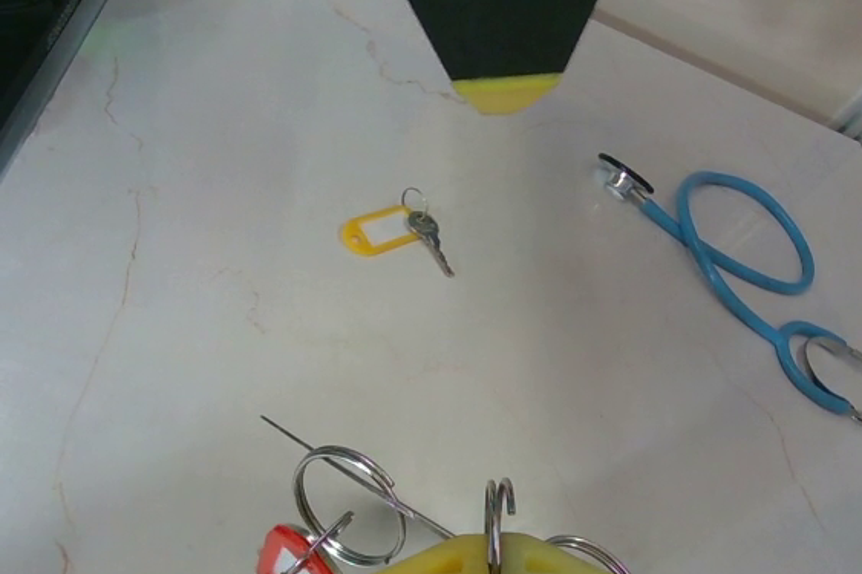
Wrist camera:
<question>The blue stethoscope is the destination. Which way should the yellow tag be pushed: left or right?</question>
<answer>right</answer>
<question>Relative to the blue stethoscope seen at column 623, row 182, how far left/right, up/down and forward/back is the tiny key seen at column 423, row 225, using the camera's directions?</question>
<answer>left by 0.128 metres, down by 0.047 metres and back by 0.085 metres</answer>
